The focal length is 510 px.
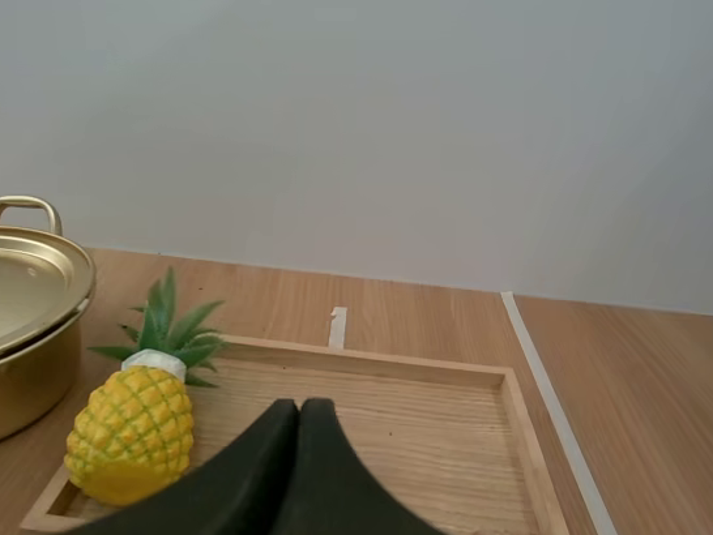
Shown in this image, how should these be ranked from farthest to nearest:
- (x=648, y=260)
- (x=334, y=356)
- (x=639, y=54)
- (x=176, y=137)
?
(x=648, y=260), (x=176, y=137), (x=639, y=54), (x=334, y=356)

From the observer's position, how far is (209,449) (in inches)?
11.52

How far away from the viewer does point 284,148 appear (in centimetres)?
45.1

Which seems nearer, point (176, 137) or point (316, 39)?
point (316, 39)

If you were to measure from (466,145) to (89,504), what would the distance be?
377 mm

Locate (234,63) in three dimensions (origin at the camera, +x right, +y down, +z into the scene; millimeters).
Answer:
(-100, -167, 419)

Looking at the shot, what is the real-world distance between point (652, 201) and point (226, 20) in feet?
1.312

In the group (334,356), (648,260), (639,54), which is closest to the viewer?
(334,356)

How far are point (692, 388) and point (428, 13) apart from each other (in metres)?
0.365

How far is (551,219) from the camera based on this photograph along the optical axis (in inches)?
18.62

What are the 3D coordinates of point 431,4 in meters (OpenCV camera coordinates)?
(0.057, -0.201, 0.391)

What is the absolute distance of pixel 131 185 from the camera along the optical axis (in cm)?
47.6

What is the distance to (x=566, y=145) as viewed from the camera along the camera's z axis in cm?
43.9

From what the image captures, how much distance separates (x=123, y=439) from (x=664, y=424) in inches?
14.12

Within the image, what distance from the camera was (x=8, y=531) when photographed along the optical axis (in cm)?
24.7

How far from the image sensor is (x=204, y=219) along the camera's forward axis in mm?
490

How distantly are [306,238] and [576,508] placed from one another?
0.320 m

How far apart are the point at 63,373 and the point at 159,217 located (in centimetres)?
20.9

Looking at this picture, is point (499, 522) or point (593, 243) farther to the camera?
point (593, 243)

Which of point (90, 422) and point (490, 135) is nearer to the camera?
point (90, 422)

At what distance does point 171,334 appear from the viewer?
0.299 metres

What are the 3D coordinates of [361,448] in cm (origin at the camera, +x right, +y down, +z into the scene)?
(0.3, 11.0, 30.5)

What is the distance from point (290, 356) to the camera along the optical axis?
14.18 inches
